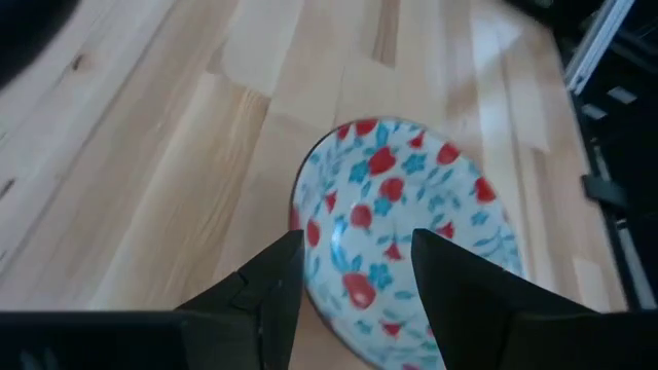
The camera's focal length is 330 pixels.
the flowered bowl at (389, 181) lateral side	Right.
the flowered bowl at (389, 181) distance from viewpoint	194 millimetres.
